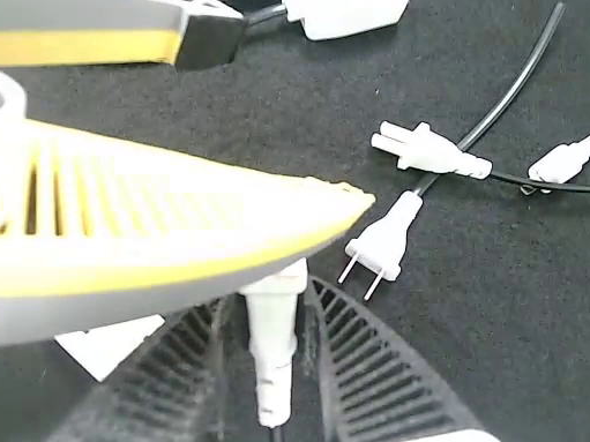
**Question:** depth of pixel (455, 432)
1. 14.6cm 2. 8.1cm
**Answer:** 2.

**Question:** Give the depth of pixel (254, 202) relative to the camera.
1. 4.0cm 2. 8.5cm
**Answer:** 2.

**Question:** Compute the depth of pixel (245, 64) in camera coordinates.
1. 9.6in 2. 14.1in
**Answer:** 1.

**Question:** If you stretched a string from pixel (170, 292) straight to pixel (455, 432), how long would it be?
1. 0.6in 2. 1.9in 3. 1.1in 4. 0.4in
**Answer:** 2.

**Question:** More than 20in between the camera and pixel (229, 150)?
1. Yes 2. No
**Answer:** 2.

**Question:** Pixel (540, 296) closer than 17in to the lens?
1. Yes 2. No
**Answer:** 1.

